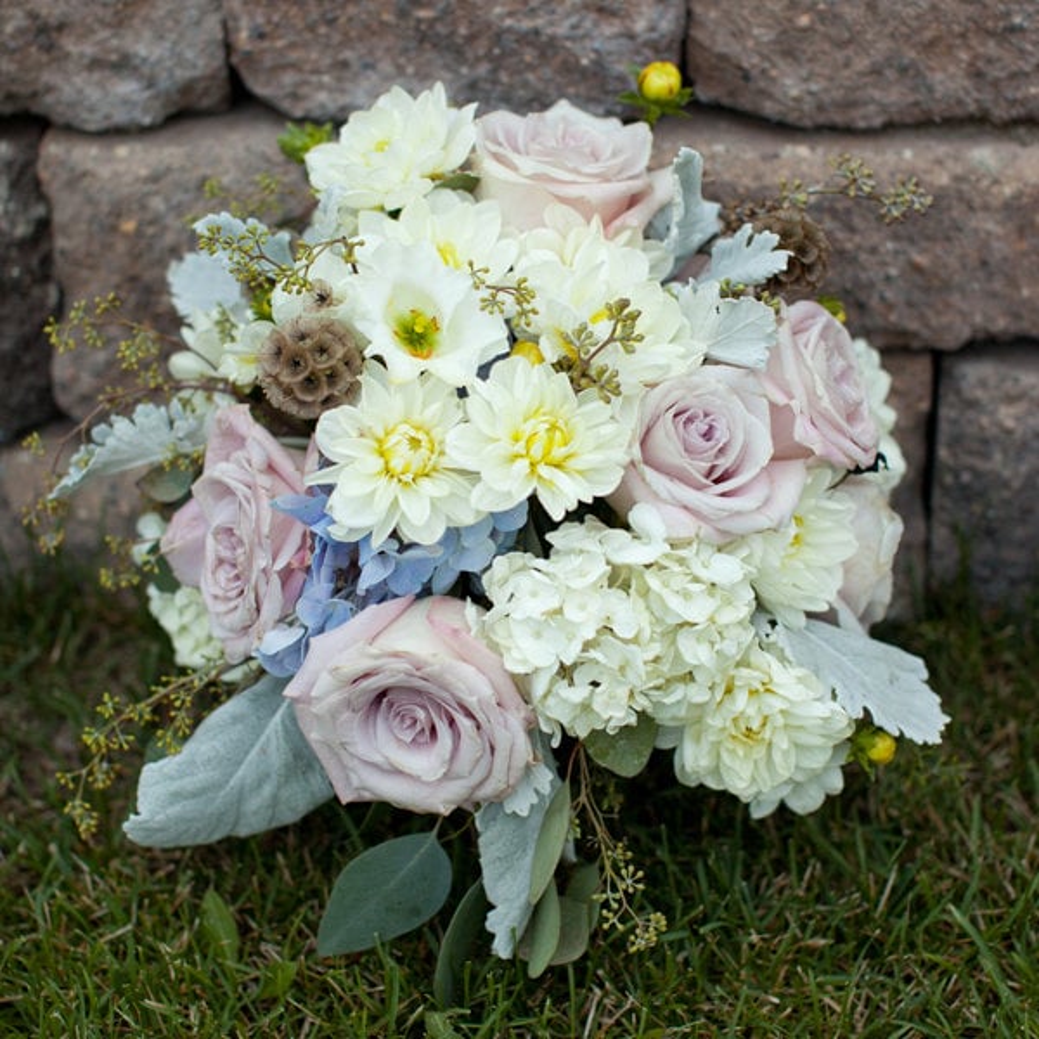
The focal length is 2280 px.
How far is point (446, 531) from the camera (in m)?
0.680
